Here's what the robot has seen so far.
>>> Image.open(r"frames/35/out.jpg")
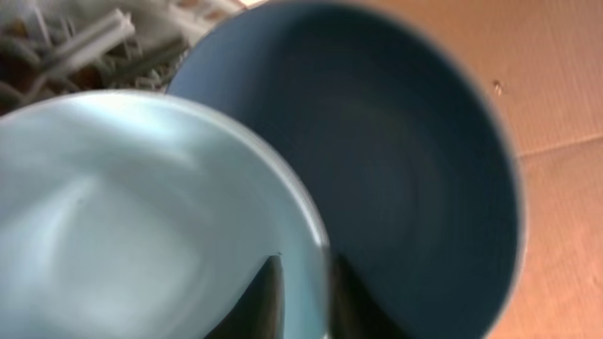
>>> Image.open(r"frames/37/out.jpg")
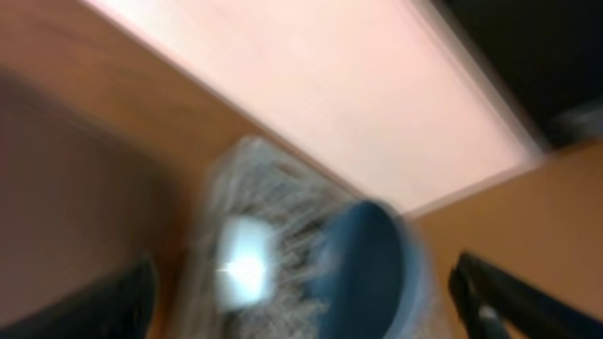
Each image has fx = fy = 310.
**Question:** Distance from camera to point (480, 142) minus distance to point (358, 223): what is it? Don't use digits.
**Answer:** eight inches

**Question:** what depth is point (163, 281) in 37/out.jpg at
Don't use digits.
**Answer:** fifteen inches

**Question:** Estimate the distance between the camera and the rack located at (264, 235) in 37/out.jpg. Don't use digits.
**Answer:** fifteen inches

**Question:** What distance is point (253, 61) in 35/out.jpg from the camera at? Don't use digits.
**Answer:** six inches

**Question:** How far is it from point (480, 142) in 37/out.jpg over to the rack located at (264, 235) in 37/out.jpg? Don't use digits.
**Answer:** twenty-one inches

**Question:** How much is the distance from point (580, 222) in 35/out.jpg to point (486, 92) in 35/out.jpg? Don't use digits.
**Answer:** nine inches

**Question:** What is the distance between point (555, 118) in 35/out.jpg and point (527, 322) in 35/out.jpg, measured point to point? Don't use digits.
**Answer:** thirteen inches

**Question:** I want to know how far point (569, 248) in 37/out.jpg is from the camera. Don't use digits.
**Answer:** twenty-two inches

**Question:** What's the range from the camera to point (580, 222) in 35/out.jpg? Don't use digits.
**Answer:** eighteen inches

